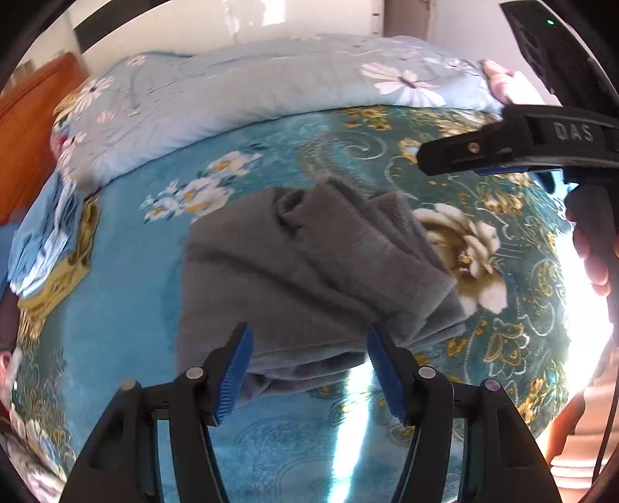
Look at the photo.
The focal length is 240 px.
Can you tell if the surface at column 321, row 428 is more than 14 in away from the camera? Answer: no
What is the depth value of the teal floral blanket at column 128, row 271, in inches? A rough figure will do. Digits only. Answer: 11
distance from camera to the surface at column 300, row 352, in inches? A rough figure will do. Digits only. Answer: 6
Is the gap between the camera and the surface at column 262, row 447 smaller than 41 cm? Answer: yes
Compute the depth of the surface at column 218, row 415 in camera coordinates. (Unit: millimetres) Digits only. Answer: 62
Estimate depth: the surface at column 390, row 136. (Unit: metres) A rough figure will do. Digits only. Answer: 0.36
